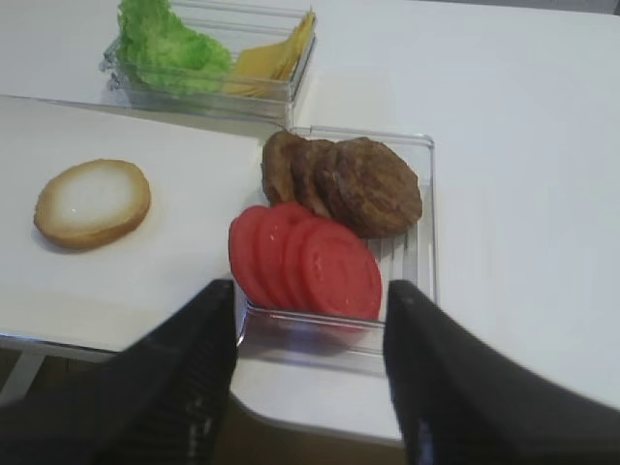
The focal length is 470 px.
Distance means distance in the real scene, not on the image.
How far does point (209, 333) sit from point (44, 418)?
1.52 inches

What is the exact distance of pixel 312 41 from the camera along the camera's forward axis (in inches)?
19.77

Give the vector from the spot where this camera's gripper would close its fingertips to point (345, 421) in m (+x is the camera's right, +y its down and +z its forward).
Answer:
(0.022, 0.105, 0.203)

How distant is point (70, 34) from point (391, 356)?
2.147 ft

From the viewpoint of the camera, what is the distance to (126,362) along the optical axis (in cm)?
7.7

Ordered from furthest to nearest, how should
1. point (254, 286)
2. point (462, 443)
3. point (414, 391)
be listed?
1. point (254, 286)
2. point (414, 391)
3. point (462, 443)

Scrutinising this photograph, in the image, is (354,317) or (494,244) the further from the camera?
(494,244)

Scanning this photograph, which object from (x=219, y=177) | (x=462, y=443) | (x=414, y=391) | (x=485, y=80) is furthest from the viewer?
(x=485, y=80)

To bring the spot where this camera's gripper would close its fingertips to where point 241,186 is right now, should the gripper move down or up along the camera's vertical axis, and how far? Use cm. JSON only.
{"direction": "up", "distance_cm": 6.3}

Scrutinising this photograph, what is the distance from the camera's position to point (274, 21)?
0.604m

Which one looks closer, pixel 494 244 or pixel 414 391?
pixel 414 391

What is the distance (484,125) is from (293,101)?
0.208m

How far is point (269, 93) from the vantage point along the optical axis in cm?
48.3

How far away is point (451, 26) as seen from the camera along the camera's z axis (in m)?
0.635

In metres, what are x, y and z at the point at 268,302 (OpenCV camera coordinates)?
(-0.030, 0.057, 0.319)

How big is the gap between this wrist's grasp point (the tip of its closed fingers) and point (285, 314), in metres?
0.200

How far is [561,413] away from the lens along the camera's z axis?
60mm

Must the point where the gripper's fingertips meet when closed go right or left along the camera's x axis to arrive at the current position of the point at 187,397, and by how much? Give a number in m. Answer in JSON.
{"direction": "left", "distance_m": 0.021}

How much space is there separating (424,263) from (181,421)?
342 mm

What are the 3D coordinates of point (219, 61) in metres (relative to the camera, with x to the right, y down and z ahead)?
(-0.104, -0.175, 0.531)

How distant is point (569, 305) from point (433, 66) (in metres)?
0.329

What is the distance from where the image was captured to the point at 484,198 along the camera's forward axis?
0.447m

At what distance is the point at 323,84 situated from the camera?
0.556 meters

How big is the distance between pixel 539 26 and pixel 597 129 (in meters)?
0.204

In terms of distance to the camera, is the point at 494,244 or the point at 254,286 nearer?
the point at 254,286

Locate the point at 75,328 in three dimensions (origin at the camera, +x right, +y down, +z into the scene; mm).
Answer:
(-180, 84, 362)

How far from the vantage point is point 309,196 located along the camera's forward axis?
378 mm
